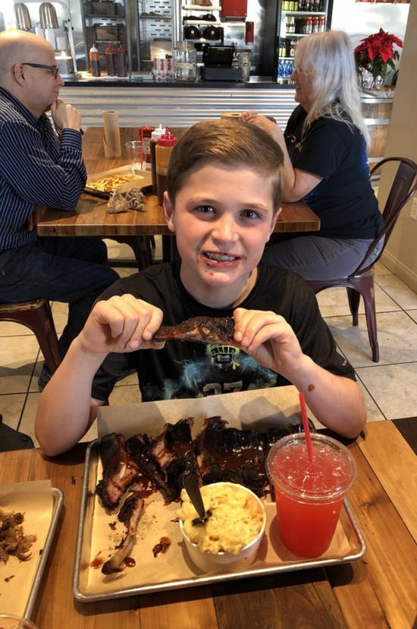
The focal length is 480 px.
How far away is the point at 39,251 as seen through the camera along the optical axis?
2.22 m

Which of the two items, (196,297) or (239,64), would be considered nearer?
(196,297)

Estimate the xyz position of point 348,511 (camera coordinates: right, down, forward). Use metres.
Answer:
(0.25, 0.35, 0.85)

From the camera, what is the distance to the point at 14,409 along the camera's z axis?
2.38m

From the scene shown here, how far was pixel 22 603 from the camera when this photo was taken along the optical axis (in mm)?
747

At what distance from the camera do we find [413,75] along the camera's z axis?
3385mm

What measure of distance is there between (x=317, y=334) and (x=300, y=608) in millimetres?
669

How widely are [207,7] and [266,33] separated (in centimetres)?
104

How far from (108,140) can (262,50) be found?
520cm

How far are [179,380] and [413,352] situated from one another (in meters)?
2.02

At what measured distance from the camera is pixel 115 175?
2.52m

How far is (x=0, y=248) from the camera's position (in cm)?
209

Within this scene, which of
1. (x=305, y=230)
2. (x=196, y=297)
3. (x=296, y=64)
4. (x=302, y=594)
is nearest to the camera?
(x=302, y=594)

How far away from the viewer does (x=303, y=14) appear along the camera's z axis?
6512mm

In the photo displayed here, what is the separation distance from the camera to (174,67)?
18.7 ft

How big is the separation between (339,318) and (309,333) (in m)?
2.05

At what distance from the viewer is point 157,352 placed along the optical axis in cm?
131

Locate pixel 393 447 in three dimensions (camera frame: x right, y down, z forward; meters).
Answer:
(0.40, 0.28, 1.03)

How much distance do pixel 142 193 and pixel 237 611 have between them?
1.84 m

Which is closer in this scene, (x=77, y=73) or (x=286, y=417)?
(x=286, y=417)

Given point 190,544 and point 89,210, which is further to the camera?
point 89,210

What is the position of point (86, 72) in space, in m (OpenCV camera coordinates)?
(-1.62, -3.19, 6.34)

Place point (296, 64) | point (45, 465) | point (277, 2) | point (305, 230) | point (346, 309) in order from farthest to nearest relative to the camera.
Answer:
point (277, 2)
point (346, 309)
point (296, 64)
point (305, 230)
point (45, 465)
